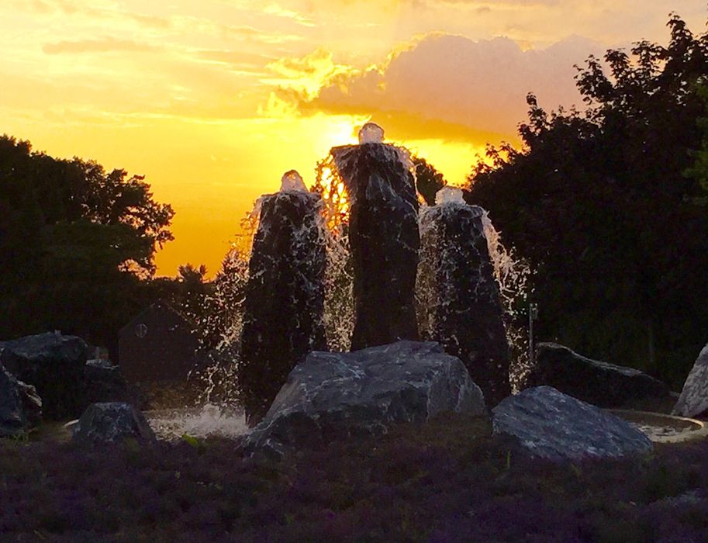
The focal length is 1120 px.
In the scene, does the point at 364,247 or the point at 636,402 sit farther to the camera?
the point at 636,402

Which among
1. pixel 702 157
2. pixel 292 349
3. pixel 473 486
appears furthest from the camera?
pixel 702 157

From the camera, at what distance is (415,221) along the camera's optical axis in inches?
667

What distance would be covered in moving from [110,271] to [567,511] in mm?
43484

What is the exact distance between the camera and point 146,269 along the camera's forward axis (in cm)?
5606

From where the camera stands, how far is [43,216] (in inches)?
2030

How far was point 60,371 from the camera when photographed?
1947cm

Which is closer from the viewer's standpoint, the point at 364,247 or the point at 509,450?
the point at 509,450

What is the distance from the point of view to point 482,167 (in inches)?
1359

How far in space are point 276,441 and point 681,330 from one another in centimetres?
1921

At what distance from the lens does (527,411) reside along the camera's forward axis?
37.0ft

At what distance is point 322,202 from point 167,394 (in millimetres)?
7926

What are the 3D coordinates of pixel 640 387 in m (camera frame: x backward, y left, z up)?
(-20.27, -5.20, -2.10)

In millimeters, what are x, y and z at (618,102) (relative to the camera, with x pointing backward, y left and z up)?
(-30719, -7261, 4653)

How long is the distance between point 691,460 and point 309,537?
409cm

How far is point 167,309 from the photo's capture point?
156 ft

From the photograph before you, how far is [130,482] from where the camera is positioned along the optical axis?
9.59 meters

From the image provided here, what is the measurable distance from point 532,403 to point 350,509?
335cm

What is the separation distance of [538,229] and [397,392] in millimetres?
17088

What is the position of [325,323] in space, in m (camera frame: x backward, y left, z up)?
(-16.78, 0.43, -0.79)

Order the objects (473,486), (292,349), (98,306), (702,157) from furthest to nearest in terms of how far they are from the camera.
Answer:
(98,306), (702,157), (292,349), (473,486)

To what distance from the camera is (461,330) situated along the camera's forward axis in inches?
690

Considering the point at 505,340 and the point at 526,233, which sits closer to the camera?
the point at 505,340
